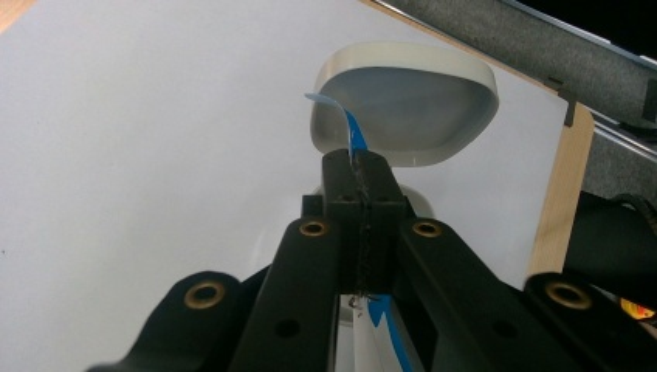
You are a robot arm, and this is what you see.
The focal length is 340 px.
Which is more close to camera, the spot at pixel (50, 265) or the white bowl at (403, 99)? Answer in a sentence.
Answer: Of the spot at pixel (50, 265) and the white bowl at (403, 99), nearest the camera position is the white bowl at (403, 99).
